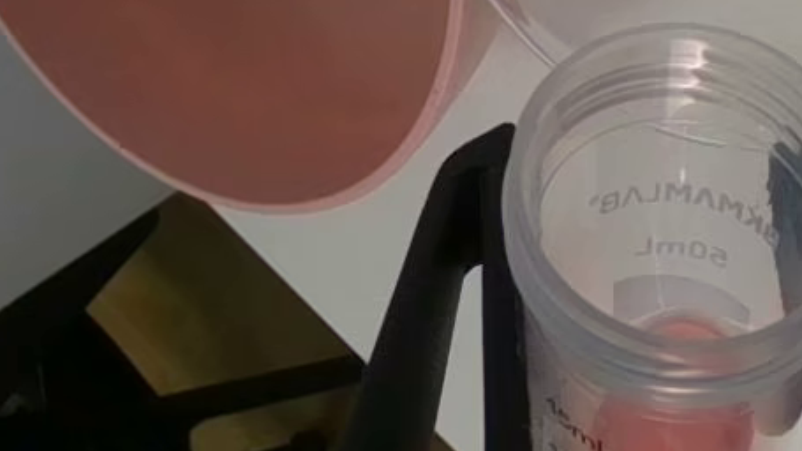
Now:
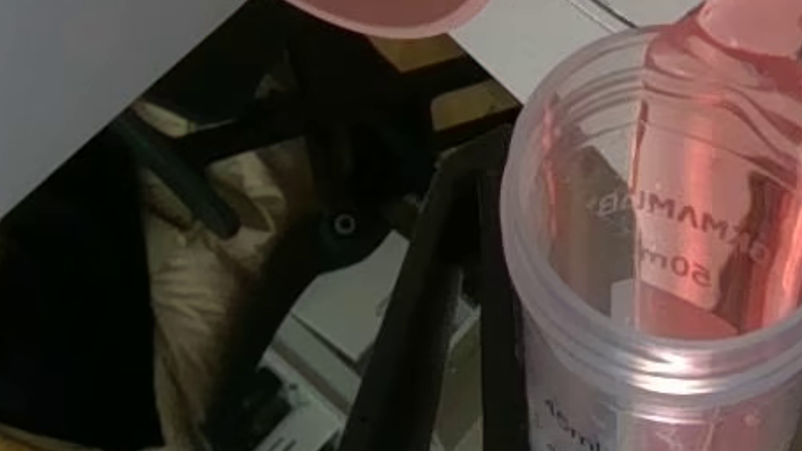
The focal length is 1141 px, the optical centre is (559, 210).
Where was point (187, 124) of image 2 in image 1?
out of view
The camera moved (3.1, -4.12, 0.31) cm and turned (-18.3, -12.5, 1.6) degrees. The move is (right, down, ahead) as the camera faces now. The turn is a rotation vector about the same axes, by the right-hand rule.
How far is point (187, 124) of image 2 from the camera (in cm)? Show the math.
Same point in image 1: out of view, so can't triangulate
Estimated depth ≈ 114.2 cm
